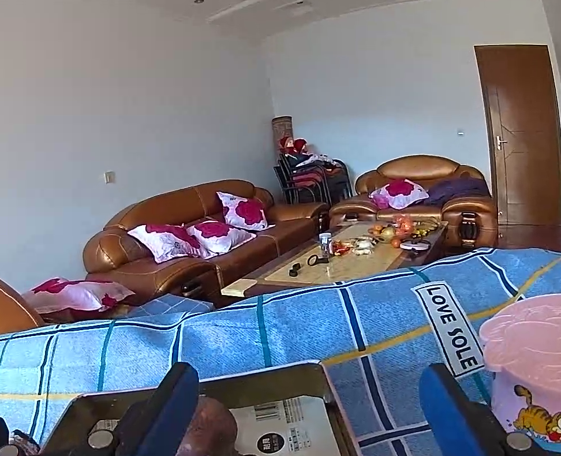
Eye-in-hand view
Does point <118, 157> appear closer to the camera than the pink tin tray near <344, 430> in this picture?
No.

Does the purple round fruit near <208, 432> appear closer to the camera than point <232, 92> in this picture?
Yes.

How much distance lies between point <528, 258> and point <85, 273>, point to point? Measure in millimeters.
2686 millimeters.

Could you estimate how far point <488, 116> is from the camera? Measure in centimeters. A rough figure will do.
338 centimeters.

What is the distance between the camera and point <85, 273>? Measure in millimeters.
2348 millimeters.

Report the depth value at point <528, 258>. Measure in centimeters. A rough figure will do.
29 centimeters.

